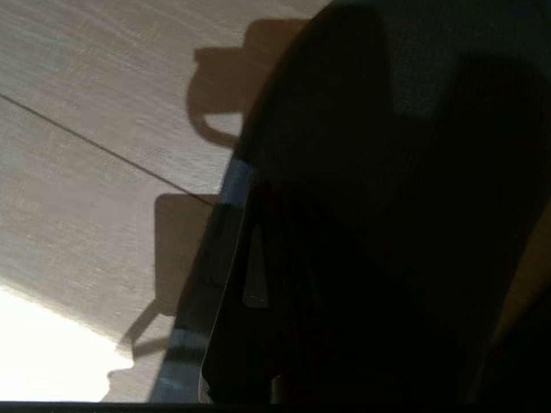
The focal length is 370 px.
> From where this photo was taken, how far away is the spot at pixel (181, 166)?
about 5.4 inches
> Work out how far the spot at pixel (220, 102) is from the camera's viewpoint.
about 5.3 inches
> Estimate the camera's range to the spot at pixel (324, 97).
about 5.1 inches
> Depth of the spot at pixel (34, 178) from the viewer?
about 5.3 inches
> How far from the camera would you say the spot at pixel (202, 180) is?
about 5.4 inches
